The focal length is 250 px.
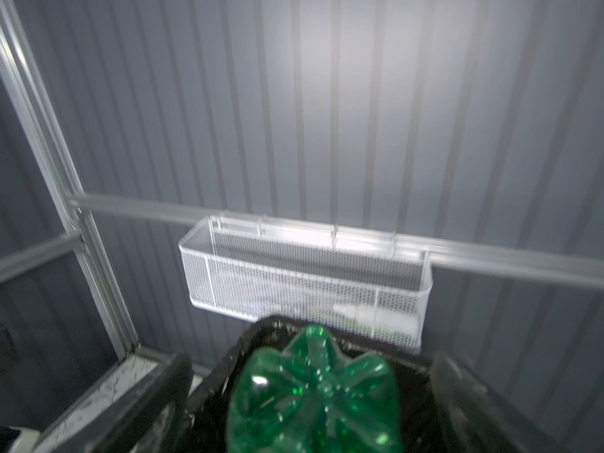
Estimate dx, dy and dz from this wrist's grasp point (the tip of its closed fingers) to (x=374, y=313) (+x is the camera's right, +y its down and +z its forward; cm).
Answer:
(10.2, 6.9, 26.9)

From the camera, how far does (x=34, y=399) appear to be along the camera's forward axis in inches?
25.67

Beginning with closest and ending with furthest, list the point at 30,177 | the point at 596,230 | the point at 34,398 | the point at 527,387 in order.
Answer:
the point at 596,230, the point at 527,387, the point at 30,177, the point at 34,398

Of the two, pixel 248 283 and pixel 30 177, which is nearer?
pixel 248 283

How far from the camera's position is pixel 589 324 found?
373mm

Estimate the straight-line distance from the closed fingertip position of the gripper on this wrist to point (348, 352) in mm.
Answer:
277

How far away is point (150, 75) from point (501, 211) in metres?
0.62

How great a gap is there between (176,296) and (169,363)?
2.257 ft

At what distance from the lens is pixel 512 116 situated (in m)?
0.31

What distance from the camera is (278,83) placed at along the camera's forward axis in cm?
39.1

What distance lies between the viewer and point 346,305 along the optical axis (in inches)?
15.16

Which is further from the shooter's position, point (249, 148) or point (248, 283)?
point (249, 148)

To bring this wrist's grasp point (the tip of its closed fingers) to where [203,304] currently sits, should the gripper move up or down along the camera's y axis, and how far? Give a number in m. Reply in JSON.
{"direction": "down", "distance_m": 0.079}

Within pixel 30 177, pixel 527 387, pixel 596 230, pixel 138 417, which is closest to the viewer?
pixel 138 417

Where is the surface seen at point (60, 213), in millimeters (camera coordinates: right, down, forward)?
(-594, -32, 653)

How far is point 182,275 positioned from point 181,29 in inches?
19.34

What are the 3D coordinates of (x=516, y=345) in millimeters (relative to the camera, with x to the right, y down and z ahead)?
(372, 194, 427)

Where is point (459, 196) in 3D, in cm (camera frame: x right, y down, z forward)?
(23.4, -4.2, 36.5)

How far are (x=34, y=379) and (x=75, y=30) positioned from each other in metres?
0.74

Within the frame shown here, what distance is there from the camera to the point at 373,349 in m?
0.33

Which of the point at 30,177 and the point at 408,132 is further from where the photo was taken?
the point at 30,177

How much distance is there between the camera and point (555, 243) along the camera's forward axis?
34.7 cm

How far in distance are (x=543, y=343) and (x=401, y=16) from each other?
0.52 m

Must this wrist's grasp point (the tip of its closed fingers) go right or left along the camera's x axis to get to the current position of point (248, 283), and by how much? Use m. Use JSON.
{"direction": "left", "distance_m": 0.086}

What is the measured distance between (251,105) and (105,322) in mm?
773

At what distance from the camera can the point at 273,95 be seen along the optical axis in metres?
0.40

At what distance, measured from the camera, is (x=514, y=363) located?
1.447ft
